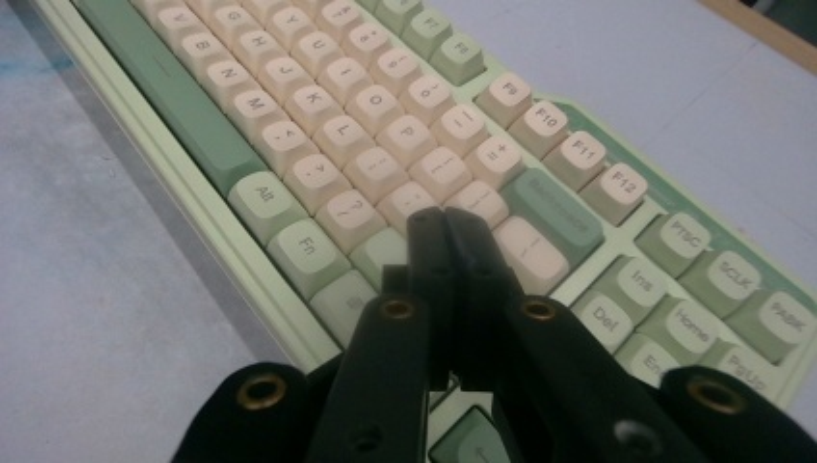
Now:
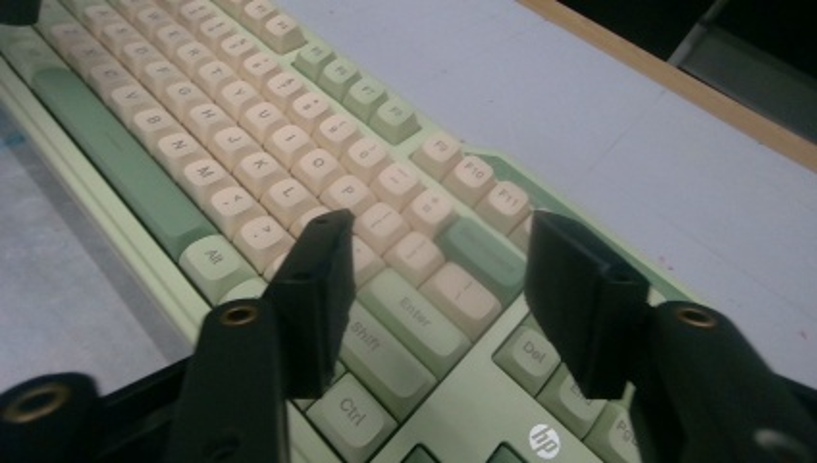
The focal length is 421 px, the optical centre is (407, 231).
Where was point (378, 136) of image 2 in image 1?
[439, 74]
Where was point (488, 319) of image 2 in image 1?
[555, 280]
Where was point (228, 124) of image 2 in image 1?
[279, 54]
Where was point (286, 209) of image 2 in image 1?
[340, 148]
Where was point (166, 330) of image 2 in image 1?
[213, 268]
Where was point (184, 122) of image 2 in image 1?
[232, 49]
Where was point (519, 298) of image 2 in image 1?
[589, 259]
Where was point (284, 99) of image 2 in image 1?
[339, 29]
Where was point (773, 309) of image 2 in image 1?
out of view
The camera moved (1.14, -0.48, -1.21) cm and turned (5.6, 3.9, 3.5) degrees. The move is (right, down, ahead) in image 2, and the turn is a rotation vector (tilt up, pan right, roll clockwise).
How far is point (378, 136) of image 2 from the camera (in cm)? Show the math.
Same point in image 1: (439, 74)
Lens distortion: small
Without the rotation = (439, 74) rotated by (-5.6, -3.9, -3.5) degrees = (402, 119)
Parallax in x = 402 - 378 = 24 px
Pixels from centre = 402 - 407 = -5 px
Depth = (focal length * move right - pixels from centre * move ahead) / parallax = (421 * 1.14 - (-5) * (-1.21)) / 24 = (479.94 - 6.05) / 24 = 473.89 / 24 = 19.7 cm
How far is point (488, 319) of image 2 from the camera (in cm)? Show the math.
Same point in image 1: (555, 280)
Lens distortion: small
Without the rotation = (555, 280) rotated by (-5.6, -3.9, -3.5) degrees = (529, 313)
Parallax in x = 529 - 488 = 41 px
Pixels from centre = 529 - 407 = 122 px
Depth = (focal length * move right - pixels from centre * move ahead) / parallax = (421 * 1.14 - 122 * (-1.21)) / 41 = (479.94 - (-147.62)) / 41 = 627.56 / 41 = 15.3 cm
